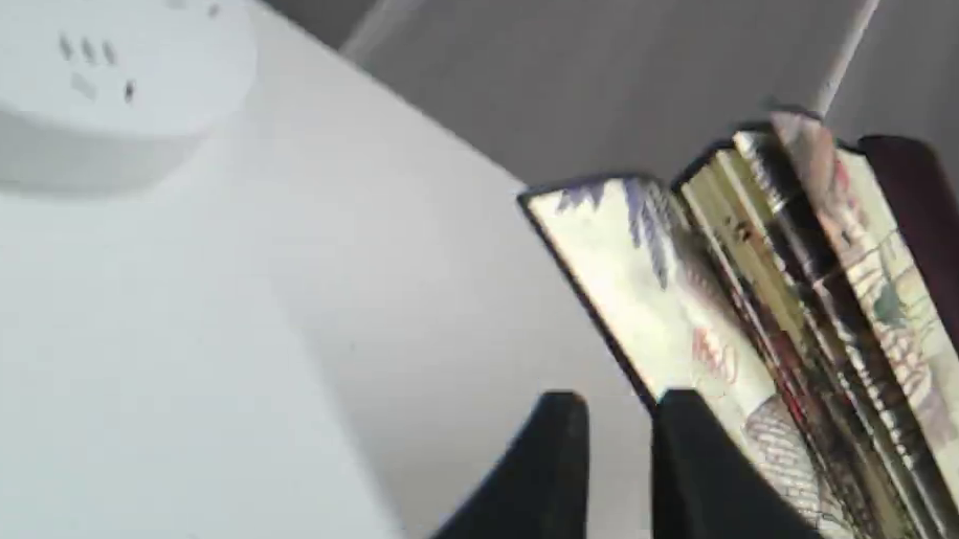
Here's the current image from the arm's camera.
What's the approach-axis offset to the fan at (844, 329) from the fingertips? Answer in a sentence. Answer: Moving straight along its axis, the tool tip reaches the level of the fan at (844, 329) after 13.9 centimetres.
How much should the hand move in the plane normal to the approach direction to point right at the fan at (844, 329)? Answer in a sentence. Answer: Aligning the claw with the fan at (844, 329) in the tool frame takes 6.6 centimetres to the right and 4.9 centimetres down.
